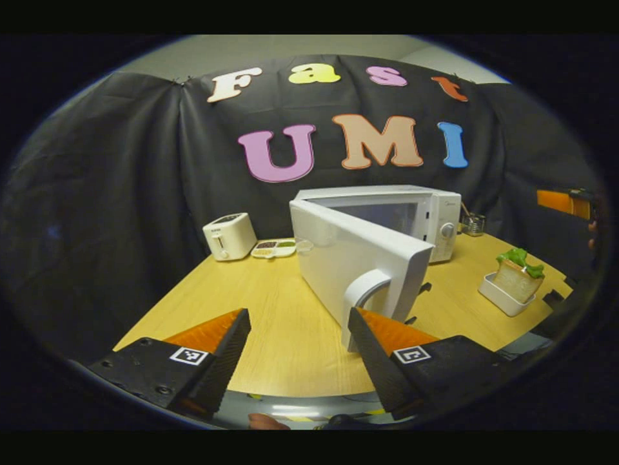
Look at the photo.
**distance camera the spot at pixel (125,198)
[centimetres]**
Approximately 48 cm.

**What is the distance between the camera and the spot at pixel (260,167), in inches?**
Approximately 29 in.

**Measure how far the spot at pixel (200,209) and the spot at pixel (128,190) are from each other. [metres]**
Approximately 0.34 m.

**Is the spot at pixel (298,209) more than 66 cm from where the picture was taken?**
No.

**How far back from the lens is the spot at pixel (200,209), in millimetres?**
Approximately 791 mm.

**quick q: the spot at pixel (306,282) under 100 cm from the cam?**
Yes.

